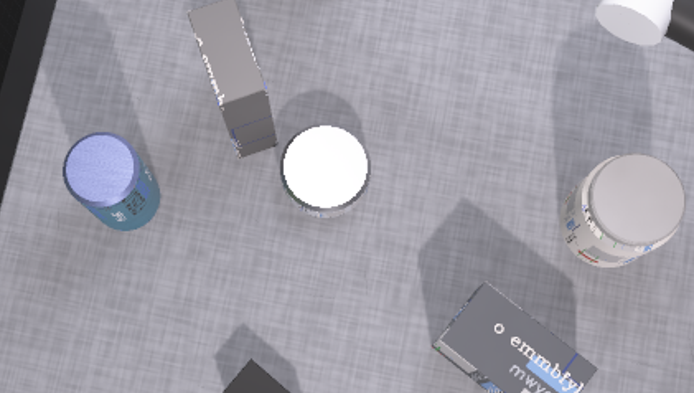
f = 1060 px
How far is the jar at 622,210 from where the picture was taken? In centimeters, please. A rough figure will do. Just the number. 90
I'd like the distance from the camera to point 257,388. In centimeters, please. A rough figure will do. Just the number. 94
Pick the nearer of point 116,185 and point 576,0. point 116,185
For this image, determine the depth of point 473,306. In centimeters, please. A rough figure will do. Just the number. 92
